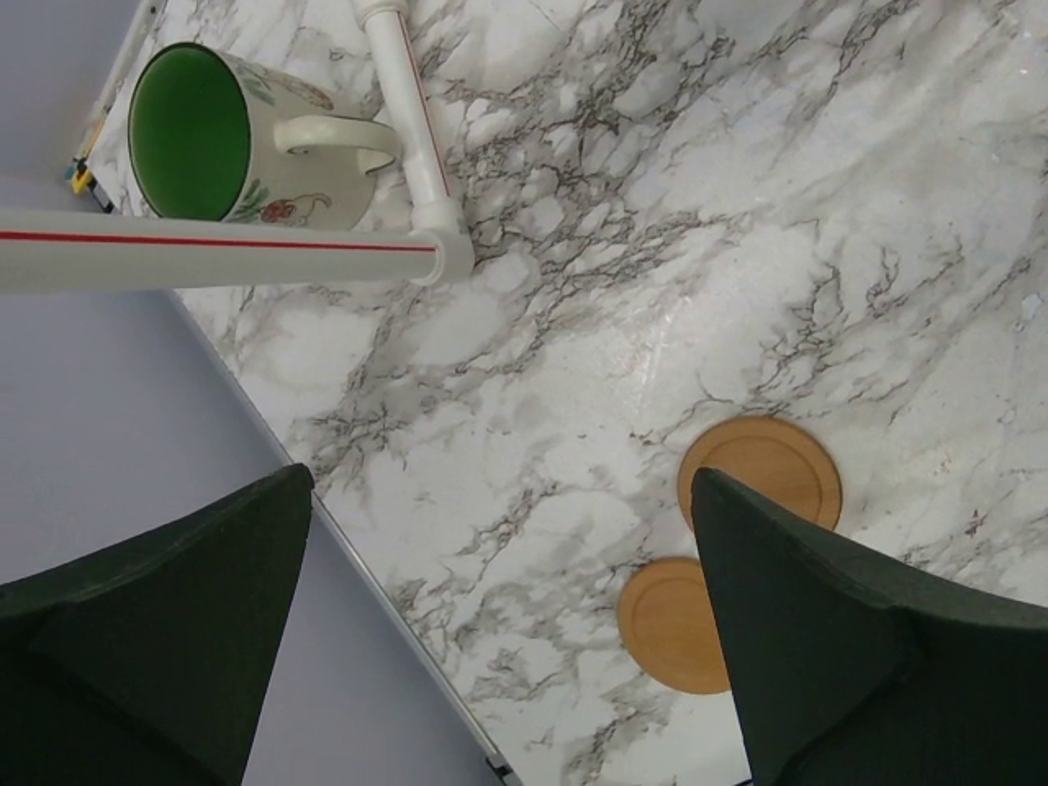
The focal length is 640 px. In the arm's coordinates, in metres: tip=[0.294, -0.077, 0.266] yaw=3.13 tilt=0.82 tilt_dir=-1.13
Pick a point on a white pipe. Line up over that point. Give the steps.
White pipe: at (53, 252)
Spot straight below the gripper: (701, 373)
Gap right in the picture ~ -0.142 m
Gap up in the picture ~ 0.055 m
Picture right, in the arm's axes = (cos(yaw), sin(yaw)) = (cos(3.13), sin(3.13)) = (-1.000, 0.012)
Picture up, in the arm's axes = (-sin(yaw), cos(yaw)) = (-0.012, -1.000)
Move = gap right * picture right + gap up * picture up = -0.142 * (-1.000, 0.012) + 0.055 * (-0.012, -1.000) = (0.141, -0.057) m
Goal = tip + move = (0.294, -0.077) + (0.141, -0.057) = (0.435, -0.134) m
Distance to move = sqrt(0.141**2 + (-0.057)**2) = 0.152 m
Already lined up (within 0.02 m)? 0.152 >= 0.02, so no
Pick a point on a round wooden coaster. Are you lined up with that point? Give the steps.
Round wooden coaster: at (667, 629)
Spot straight below the gripper: (701, 373)
Gap right in the picture ~ -0.014 m
Gap up in the picture ~ -0.165 m
Picture right, in the arm's axes = (cos(yaw), sin(yaw)) = (cos(3.13), sin(3.13)) = (-1.000, 0.012)
Picture up, in the arm's axes = (-sin(yaw), cos(yaw)) = (-0.012, -1.000)
Move = gap right * picture right + gap up * picture up = -0.014 * (-1.000, 0.012) + (-0.165) * (-0.012, -1.000) = (0.016, 0.165) m
Goal = tip + move = (0.294, -0.077) + (0.016, 0.165) = (0.310, 0.088) m
Distance to move = sqrt(0.016**2 + 0.165**2) = 0.166 m
Lined up (within 0.02 m)? 0.166 >= 0.02, so no
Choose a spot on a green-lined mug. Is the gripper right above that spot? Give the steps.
Green-lined mug: at (234, 140)
Spot straight below the gripper: (701, 373)
Gap right in the picture ~ -0.287 m
Gap up in the picture ~ 0.143 m
Picture right, in the arm's axes = (cos(yaw), sin(yaw)) = (cos(3.13), sin(3.13)) = (-1.000, 0.012)
Picture up, in the arm's axes = (-sin(yaw), cos(yaw)) = (-0.012, -1.000)
Move = gap right * picture right + gap up * picture up = -0.287 * (-1.000, 0.012) + 0.143 * (-0.012, -1.000) = (0.285, -0.146) m
Goal = tip + move = (0.294, -0.077) + (0.285, -0.146) = (0.579, -0.223) m
Distance to move = sqrt(0.285**2 + (-0.146)**2) = 0.320 m
Lined up (within 0.02 m)? 0.320 >= 0.02, so no
